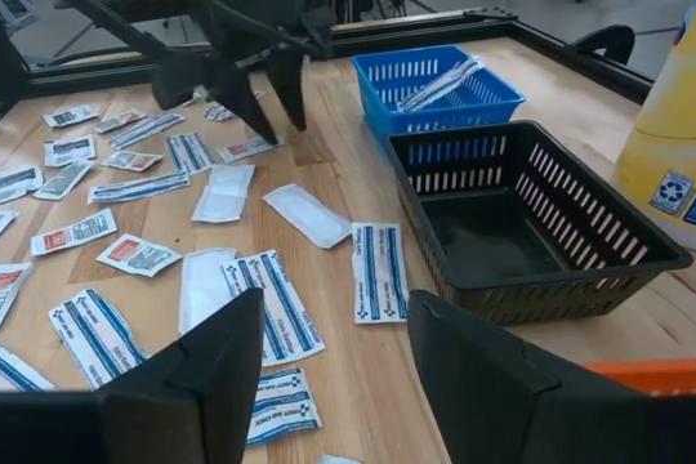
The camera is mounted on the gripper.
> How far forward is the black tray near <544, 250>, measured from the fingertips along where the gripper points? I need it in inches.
~6.2 inches
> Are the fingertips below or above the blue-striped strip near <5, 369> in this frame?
Above
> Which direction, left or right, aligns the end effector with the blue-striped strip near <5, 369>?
Left
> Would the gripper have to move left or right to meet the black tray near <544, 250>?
Right
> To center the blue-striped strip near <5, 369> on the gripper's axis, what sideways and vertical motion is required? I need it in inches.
Left by 7.0 inches; down by 3.9 inches
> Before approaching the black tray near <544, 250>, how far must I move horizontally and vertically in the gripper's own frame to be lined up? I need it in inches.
Right by 5.9 inches; down by 2.0 inches
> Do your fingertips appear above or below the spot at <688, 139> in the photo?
Below
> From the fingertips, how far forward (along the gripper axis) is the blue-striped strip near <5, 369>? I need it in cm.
~9.8 centimeters
